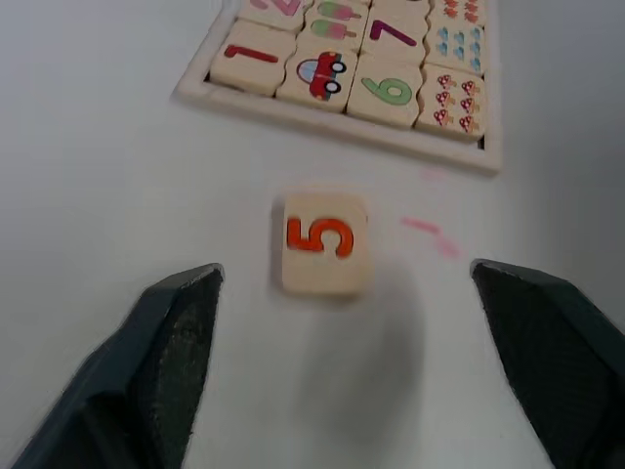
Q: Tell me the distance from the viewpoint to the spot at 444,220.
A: 134 mm or so.
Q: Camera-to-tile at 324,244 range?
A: Its depth is about 122 mm.
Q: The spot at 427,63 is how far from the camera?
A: It's 167 mm away.
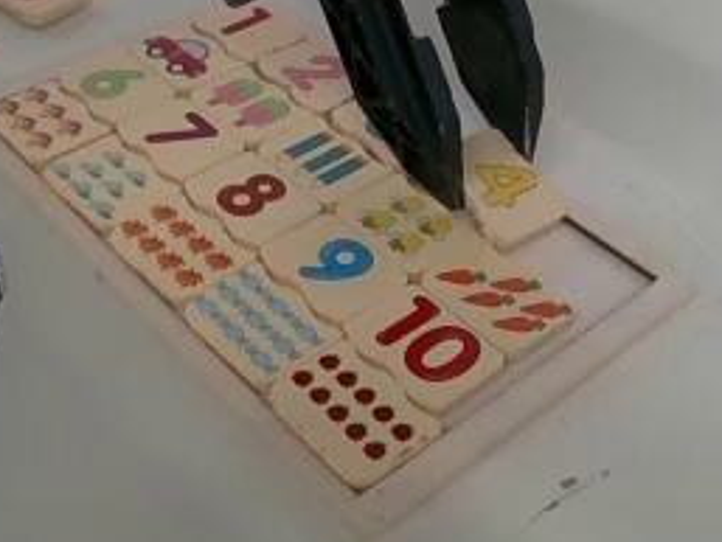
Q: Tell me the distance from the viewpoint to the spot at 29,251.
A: 304 mm or so.
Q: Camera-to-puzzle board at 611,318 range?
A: Its depth is about 303 mm.
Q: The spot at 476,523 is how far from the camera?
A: It's 254 mm away.
